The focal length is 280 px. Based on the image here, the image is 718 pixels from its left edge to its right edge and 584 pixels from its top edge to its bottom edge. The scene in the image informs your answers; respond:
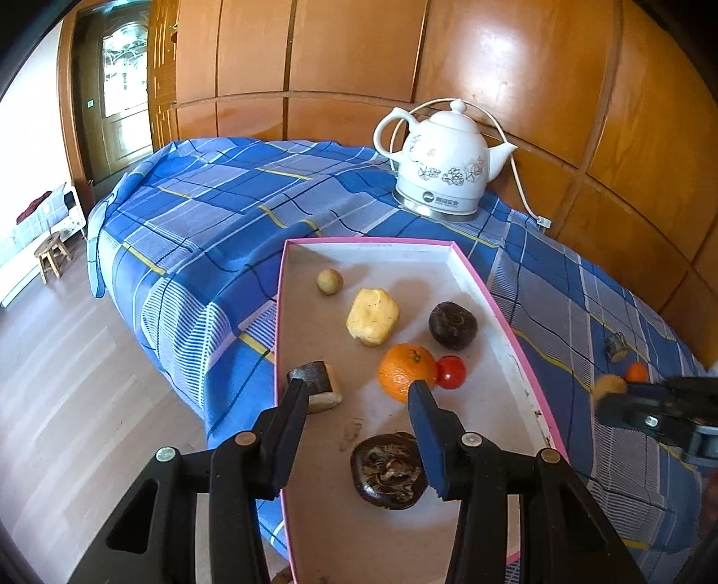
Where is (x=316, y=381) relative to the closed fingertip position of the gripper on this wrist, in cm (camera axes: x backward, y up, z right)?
(-3.1, -0.6, -2.4)

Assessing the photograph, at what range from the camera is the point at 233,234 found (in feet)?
0.98

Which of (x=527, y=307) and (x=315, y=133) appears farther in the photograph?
(x=315, y=133)

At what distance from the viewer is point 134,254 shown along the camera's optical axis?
0.933ft

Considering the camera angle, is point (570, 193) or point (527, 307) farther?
point (570, 193)

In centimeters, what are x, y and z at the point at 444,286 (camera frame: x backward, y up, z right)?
(-28.3, 2.8, 9.3)

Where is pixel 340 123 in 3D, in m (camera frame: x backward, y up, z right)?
(-0.584, 0.485, -0.043)

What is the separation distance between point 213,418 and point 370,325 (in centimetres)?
14.2

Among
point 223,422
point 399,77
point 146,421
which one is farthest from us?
point 146,421

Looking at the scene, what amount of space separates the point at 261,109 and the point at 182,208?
1.745ft

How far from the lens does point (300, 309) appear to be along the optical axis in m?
0.24

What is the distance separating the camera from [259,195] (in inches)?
15.97

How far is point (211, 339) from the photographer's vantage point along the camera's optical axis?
0.639 ft

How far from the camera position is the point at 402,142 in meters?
0.54

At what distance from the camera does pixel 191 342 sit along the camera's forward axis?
0.678 ft

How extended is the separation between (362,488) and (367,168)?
530 mm

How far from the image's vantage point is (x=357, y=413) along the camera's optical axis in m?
0.18

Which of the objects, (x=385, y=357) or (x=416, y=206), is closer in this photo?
(x=385, y=357)

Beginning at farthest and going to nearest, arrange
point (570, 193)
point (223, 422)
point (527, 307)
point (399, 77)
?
point (399, 77) > point (570, 193) > point (527, 307) > point (223, 422)

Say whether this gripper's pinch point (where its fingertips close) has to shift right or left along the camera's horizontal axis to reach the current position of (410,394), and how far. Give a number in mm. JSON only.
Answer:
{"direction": "right", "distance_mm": 23}

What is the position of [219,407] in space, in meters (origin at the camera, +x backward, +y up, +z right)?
(-0.184, -0.072, -0.106)

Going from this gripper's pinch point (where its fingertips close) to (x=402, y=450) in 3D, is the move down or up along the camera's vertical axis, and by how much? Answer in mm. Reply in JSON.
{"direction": "down", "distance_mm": 43}

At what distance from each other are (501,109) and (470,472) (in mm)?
601

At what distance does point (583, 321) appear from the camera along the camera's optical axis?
288mm

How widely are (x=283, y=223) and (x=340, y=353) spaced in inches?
8.39

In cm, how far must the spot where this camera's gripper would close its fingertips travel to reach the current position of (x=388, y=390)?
5.5

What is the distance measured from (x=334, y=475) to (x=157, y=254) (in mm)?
331
